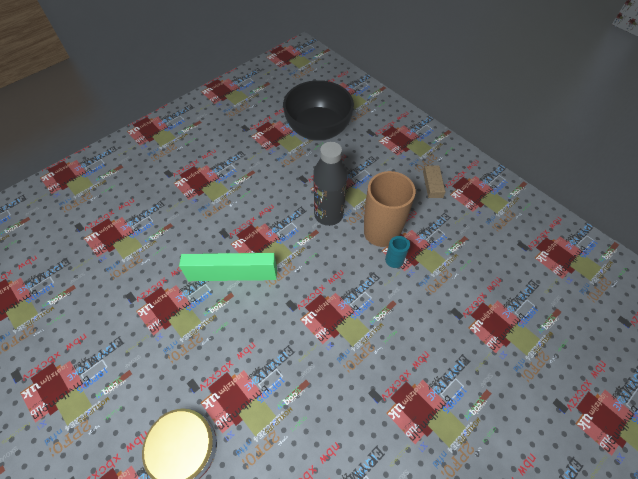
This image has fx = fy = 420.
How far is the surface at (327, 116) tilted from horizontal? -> Roughly 0°
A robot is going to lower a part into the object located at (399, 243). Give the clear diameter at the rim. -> Roughly 2.1 centimetres
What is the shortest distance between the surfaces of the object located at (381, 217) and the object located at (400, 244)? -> Roughly 0.8 centimetres
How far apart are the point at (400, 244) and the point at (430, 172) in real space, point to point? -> Roughly 17.7 centimetres
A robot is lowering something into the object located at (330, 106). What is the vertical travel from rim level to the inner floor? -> Roughly 4.7 centimetres
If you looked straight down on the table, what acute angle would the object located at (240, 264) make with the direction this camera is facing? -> Roughly 89°
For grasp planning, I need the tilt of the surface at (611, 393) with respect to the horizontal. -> Roughly 0°
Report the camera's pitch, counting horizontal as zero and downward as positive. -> Roughly 58°
